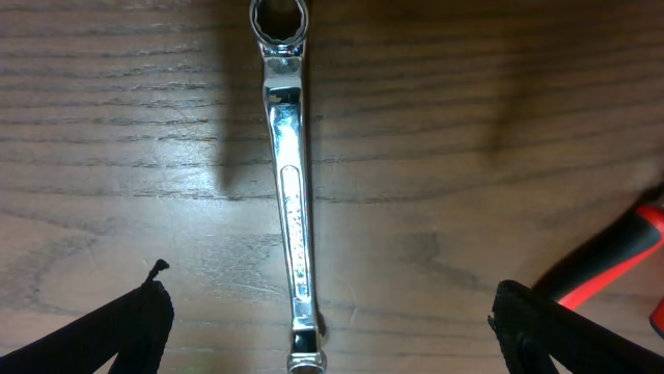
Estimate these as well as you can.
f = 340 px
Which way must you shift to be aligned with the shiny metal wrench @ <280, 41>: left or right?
left
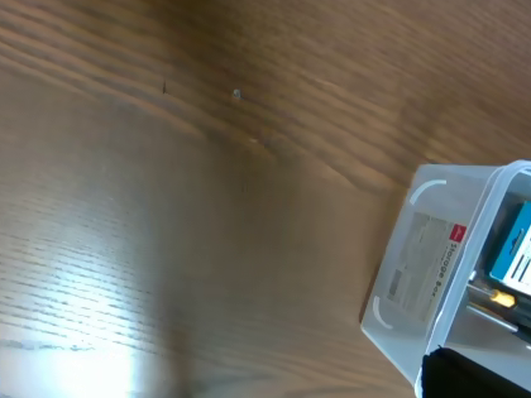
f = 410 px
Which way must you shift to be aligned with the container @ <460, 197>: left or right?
right
